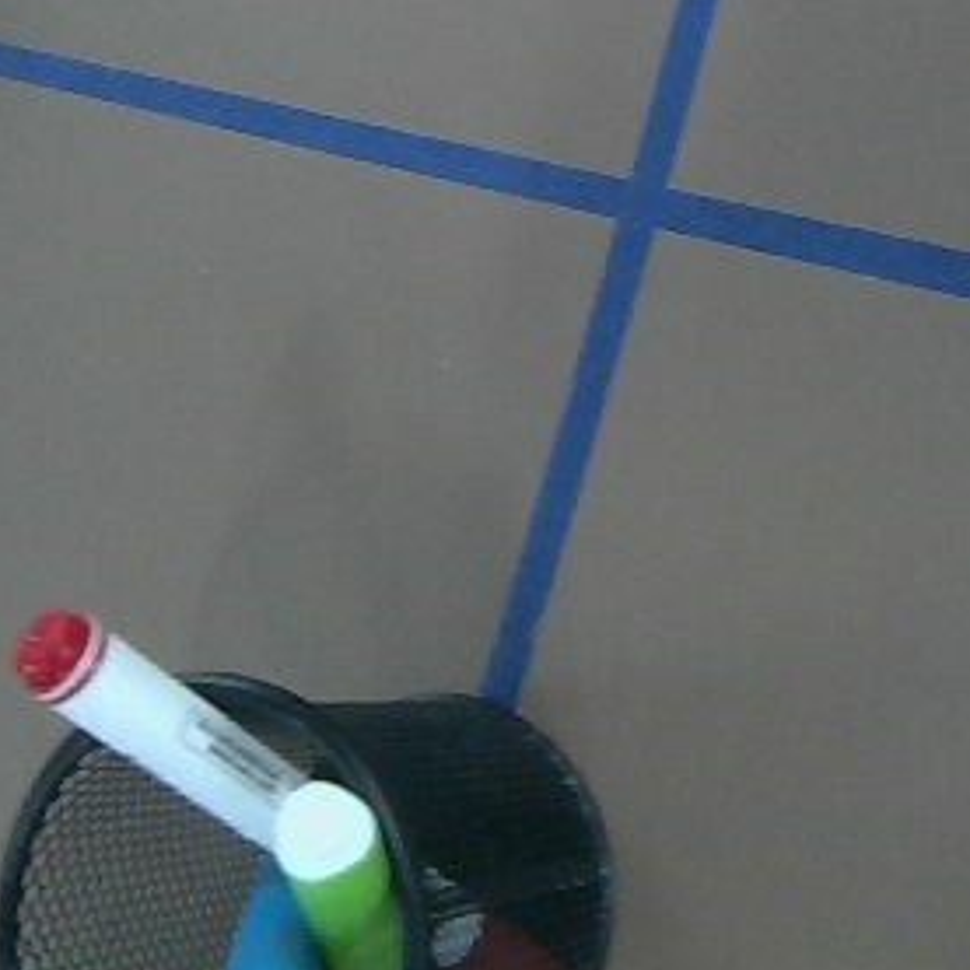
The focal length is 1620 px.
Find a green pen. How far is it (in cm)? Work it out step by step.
Pixel: (330, 852)
Opposite edges: (316, 938), (399, 900)
Size in the image = sqrt((399 - 316)^2 + (938 - 900)^2) = 91 px
True size ≈ 1.5 cm
Distance from the camera = focal length * true size / size in the image = 1620 * 1.5 / 91 = 26.7 cm
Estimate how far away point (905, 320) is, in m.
0.35
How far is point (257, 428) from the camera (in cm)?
41.2
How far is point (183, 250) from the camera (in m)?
0.43
